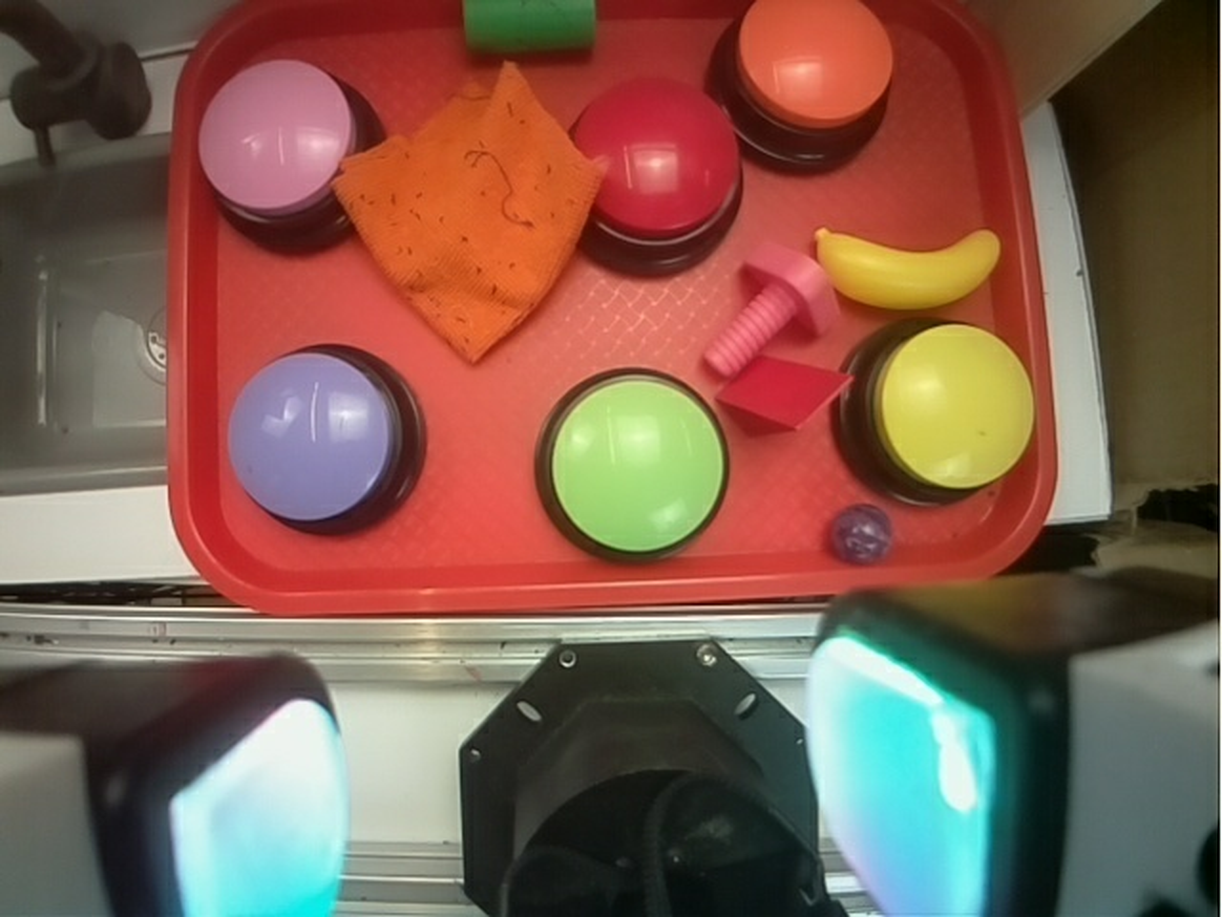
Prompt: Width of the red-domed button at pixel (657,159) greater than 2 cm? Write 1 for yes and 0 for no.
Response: 1

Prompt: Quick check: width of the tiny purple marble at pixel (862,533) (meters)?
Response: The tiny purple marble at pixel (862,533): about 0.03 m.

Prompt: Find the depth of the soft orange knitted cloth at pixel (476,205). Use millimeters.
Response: About 267 mm from the camera.

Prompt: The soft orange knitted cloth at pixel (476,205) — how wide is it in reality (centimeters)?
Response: Around 10 cm, I'd say.

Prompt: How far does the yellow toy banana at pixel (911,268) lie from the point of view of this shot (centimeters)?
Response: It's roughly 28 cm from the lens.

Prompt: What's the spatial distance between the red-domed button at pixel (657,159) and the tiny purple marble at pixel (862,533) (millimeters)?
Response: My estimate is 183 mm.

